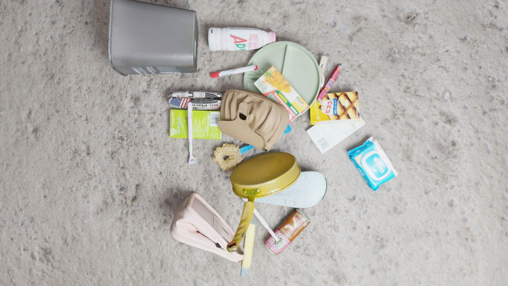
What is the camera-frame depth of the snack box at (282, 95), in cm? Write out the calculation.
Edge pixels: (263, 74), (298, 115)
True span across the line of sight ~ 15.6 cm
Apparent span = sqrt((298 - 263)**2 + (115 - 74)**2) = 54 px
Focal length ~ 360 px
Distance = focal length * true span / apparent span = 360 * 15.6 / 54 = 104.0 cm
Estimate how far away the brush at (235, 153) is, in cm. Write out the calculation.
Edge pixels: (221, 168), (288, 124)
True span across the line of sight ~ 24.1 cm
Apparent span = sqrt((288 - 221)**2 + (168 - 124)**2) = 80 px
Distance = focal length * true span / apparent span = 360 * 24.1 / 80 = 108.5 cm
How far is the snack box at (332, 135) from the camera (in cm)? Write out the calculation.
Edge pixels: (316, 147), (360, 117)
True span across the line of sight ~ 15.8 cm
Apparent span = sqrt((360 - 316)**2 + (147 - 117)**2) = 53 px
Distance = focal length * true span / apparent span = 360 * 15.8 / 53 = 107.3 cm
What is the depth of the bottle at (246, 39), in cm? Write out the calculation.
Edge pixels: (207, 38), (275, 38)
True span across the line of sight ~ 20.1 cm
Apparent span = 275 - 207 = 68 px
Distance = focal length * true span / apparent span = 360 * 20.1 / 68 = 106.4 cm
